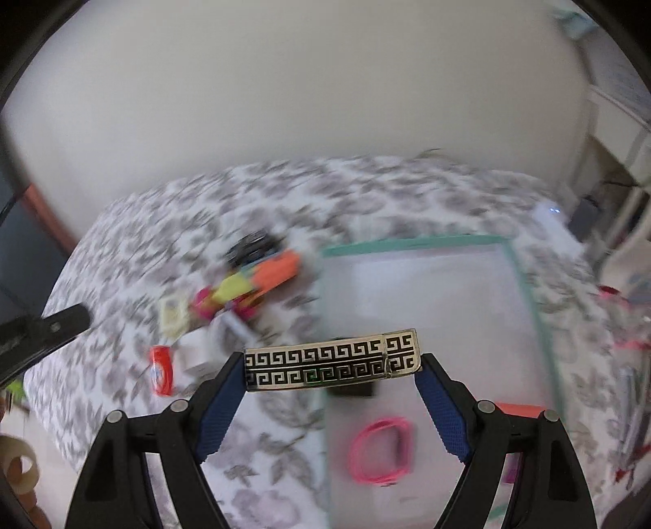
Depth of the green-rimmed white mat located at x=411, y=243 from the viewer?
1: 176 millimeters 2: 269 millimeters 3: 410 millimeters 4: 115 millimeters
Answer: 2
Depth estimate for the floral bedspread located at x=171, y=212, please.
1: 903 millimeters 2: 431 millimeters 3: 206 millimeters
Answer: 2
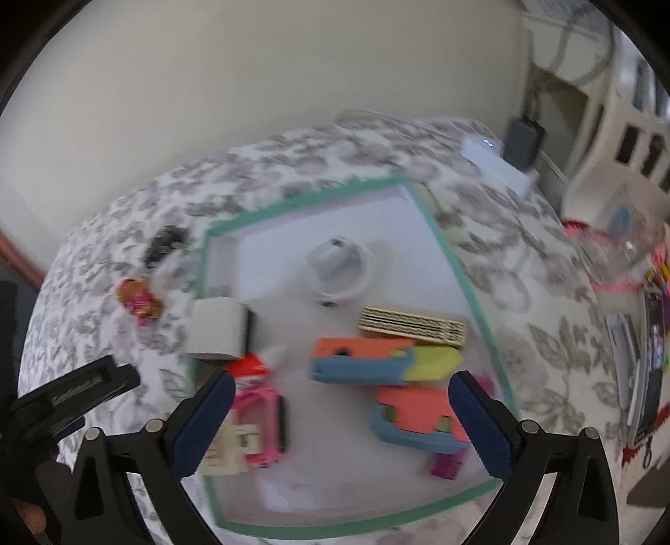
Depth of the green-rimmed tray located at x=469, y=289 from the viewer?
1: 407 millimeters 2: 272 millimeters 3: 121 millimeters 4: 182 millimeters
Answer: 4
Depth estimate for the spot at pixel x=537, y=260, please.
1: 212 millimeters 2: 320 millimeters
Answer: 1
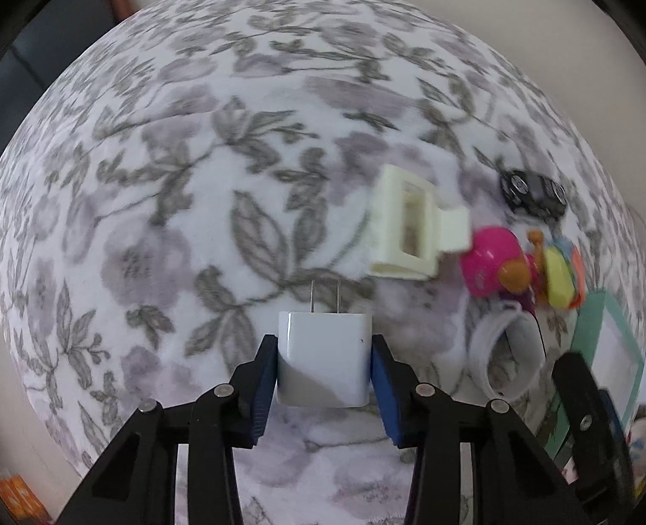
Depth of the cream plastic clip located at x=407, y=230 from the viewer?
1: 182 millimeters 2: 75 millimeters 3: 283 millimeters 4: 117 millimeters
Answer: 4
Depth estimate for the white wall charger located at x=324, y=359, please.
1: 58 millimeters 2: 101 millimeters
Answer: 2
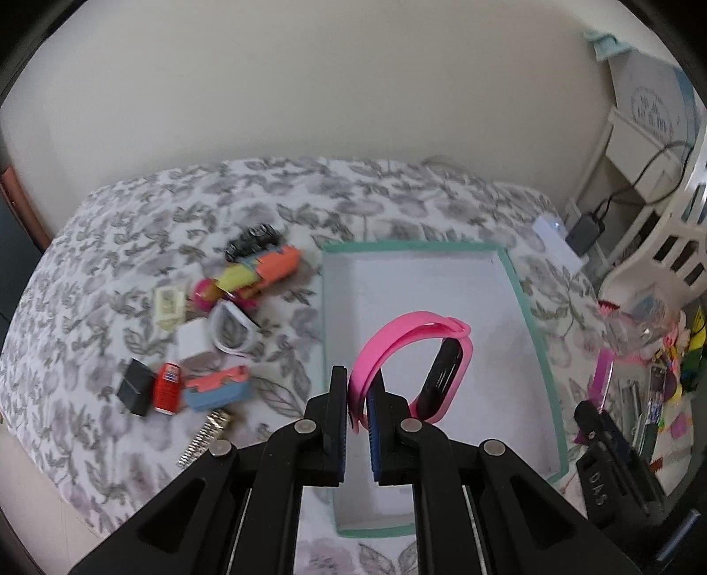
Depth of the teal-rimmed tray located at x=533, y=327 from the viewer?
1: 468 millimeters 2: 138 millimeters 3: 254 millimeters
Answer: 3
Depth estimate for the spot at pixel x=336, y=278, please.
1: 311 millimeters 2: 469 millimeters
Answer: 1
